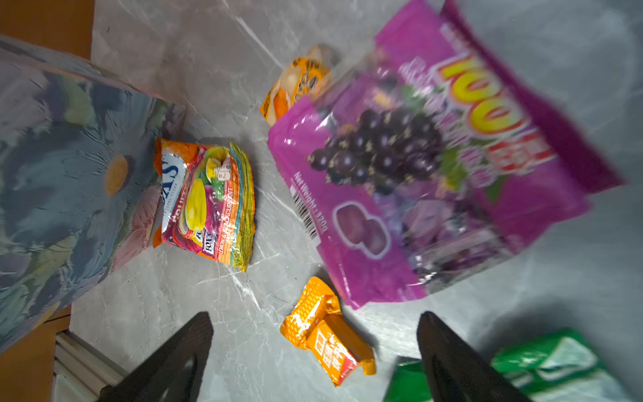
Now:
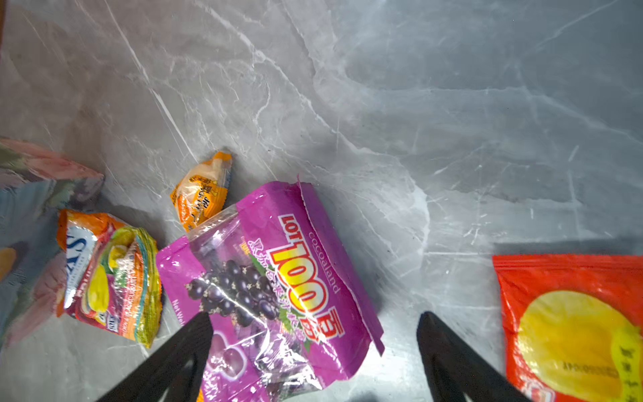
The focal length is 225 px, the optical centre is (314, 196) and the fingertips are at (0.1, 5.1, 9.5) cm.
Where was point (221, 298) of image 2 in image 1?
[351, 166]
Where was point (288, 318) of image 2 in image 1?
[460, 160]
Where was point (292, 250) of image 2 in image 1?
[466, 62]
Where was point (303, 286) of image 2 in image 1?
[490, 102]
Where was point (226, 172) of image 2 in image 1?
[327, 59]
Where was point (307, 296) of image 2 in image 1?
[499, 113]
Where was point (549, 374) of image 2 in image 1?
out of view
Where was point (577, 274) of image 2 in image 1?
out of view
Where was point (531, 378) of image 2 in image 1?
out of view
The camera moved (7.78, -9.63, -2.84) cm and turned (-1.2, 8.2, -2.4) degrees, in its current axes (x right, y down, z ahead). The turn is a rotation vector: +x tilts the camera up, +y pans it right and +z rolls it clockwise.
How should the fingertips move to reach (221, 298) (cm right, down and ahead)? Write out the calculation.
Match in image 1: (351, 166)
Lens distortion: small
Corrected for the turn = (351, 166) rotated by (1.2, -8.2, 2.4) degrees = (320, 163)
Parallax in y = 163 - 298 = -135 px
Pixels from centre = 163 - 196 = -33 px
Depth = (focal length * move down - pixels from centre * move ahead) / parallax = (225 * (-9.63) - (-33) * (-2.84)) / (-135) = (-2166.75 - 93.72) / (-135) = -2260.47 / (-135) = 16.7 cm
Right of the camera: about -6.9 cm
Down from the camera: about 7.0 cm
From the fingertips = (right, down, depth) - fingertips = (-6.9, 7.0, 16.7) - (0.1, 5.1, 9.5) = (-7.0, 1.9, 7.2) cm
Between the fingers? no
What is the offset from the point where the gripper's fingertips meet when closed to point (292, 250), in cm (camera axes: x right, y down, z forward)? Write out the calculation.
Match in image 1: (466, 62)
Lens distortion: small
Corrected for the turn = (466, 62) rotated by (1.2, -8.2, 2.4) degrees = (429, 72)
Parallax in y = 72 - 250 = -178 px
Pixels from centre = 72 - 196 = -124 px
Depth = (focal length * move down - pixels from centre * move ahead) / parallax = (225 * (-9.63) - (-124) * (-2.84)) / (-178) = (-2166.75 - 352.16) / (-178) = -2518.91 / (-178) = 14.2 cm
Right of the camera: about -1.4 cm
Down from the camera: about 3.2 cm
From the fingertips = (right, down, depth) - fingertips = (-1.4, 3.2, 14.2) - (0.1, 5.1, 9.5) = (-1.5, -1.9, 4.7) cm
Between the fingers? no
